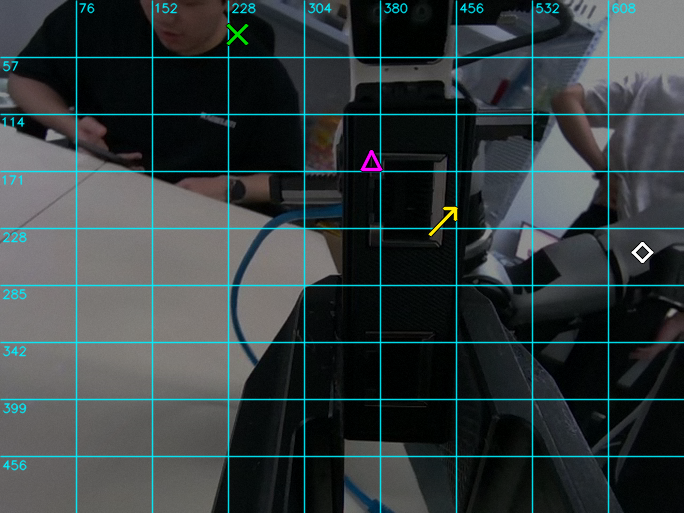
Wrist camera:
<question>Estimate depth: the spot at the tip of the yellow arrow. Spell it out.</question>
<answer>Seven centimetres.</answer>
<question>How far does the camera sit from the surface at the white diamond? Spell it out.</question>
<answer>Thirty-one centimetres.</answer>
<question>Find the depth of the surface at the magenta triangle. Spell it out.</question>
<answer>Seven centimetres.</answer>
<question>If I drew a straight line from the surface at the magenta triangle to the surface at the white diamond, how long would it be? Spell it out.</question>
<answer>Thirty-two centimetres.</answer>
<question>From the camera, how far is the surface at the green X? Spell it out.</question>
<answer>Eighty-six centimetres.</answer>
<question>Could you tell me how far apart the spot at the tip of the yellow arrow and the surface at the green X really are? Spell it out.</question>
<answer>Ninety-four centimetres.</answer>
